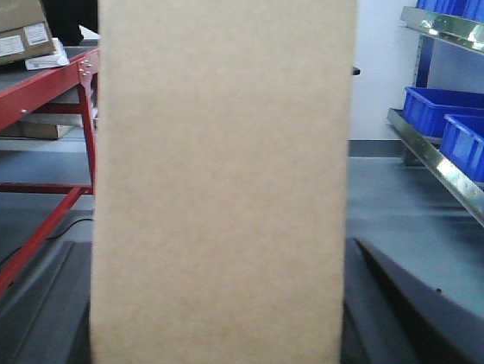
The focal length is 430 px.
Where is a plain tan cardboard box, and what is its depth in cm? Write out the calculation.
Pixel: (228, 52)
Edges: (99, 162), (346, 167)
Apparent size = sqrt((346 - 99)**2 + (167 - 162)**2) = 247 px
Real size ~ 4.7 cm
Distance = focal length * real size / apparent size = 430 * 4.7 / 247 = 8.2 cm
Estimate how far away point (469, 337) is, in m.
0.065
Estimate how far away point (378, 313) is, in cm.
7.8
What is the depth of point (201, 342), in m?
0.082
